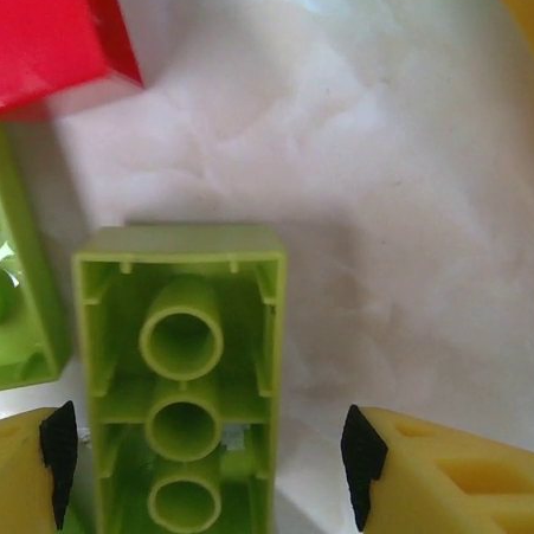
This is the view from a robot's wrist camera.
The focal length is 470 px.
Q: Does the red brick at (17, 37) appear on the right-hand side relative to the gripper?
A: no
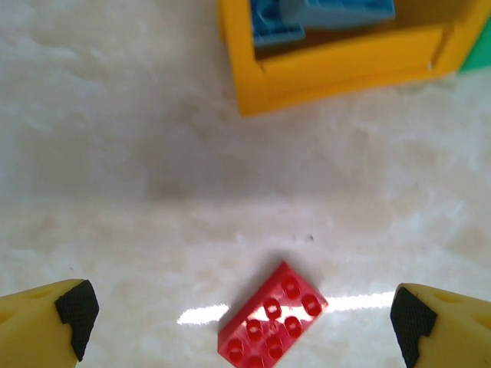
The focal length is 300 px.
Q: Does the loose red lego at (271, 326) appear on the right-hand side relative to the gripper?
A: yes
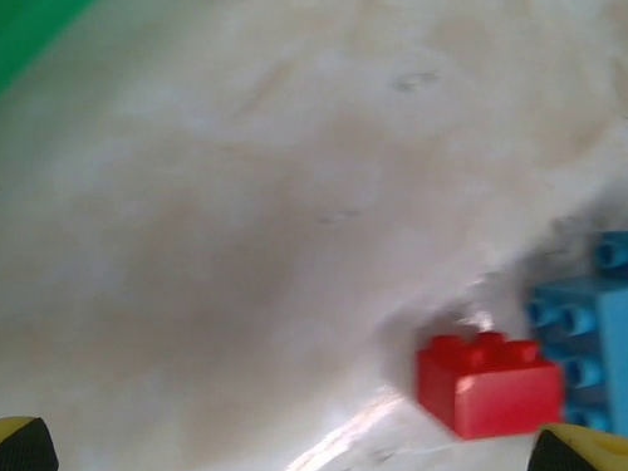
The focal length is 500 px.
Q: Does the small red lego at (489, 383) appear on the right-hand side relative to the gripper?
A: yes
